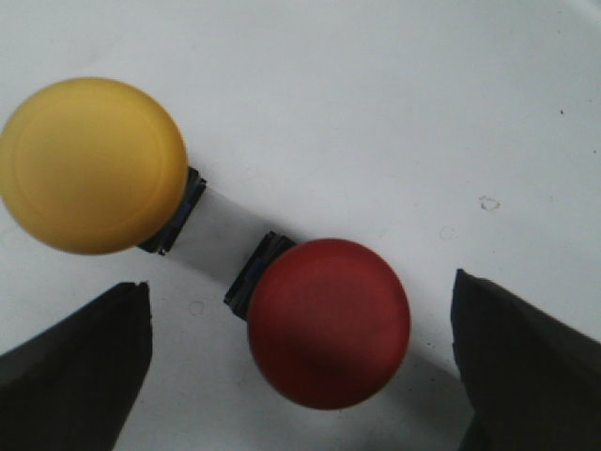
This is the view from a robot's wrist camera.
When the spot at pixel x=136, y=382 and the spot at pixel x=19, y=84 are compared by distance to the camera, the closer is the spot at pixel x=136, y=382.
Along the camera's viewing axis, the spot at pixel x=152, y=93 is 7 inches out.
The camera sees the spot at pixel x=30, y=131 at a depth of 4 inches.
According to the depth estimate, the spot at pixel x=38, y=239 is 4 inches from the camera.
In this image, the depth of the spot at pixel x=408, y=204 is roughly 8 inches.
